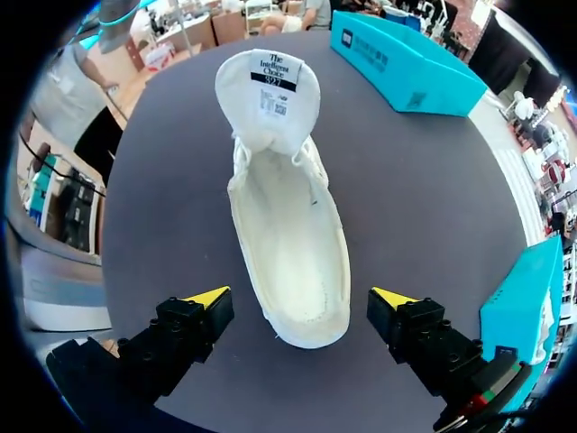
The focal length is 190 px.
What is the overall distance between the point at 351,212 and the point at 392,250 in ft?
0.243

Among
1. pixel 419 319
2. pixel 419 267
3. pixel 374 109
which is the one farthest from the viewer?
pixel 374 109

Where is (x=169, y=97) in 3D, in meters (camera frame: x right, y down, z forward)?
(-0.347, -0.327, 0.328)

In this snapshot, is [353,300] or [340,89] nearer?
[353,300]

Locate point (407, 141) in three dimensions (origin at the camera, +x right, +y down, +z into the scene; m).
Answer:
(0.191, -0.144, 0.279)

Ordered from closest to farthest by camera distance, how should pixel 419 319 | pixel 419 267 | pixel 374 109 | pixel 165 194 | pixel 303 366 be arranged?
pixel 419 319 → pixel 303 366 → pixel 419 267 → pixel 165 194 → pixel 374 109

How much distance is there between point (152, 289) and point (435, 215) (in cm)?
43.7

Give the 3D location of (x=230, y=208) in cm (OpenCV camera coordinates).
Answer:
(-9.3, -1.7, 23.7)

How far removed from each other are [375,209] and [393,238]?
0.045m

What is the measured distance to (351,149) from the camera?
268 mm

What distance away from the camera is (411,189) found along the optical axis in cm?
25.0

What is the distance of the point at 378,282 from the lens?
212 millimetres

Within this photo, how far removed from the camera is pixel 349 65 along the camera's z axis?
1.176 feet

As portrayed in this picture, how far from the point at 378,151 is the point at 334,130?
0.252ft

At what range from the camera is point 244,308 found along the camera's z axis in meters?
0.201

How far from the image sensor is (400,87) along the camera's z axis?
25.8cm

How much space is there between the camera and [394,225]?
0.764ft

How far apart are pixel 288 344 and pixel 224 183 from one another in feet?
0.743

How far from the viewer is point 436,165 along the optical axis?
266mm

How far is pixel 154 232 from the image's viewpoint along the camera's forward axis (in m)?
0.226

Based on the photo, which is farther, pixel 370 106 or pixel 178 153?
pixel 370 106

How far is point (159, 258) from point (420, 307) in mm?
298

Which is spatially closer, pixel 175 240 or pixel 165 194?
pixel 175 240
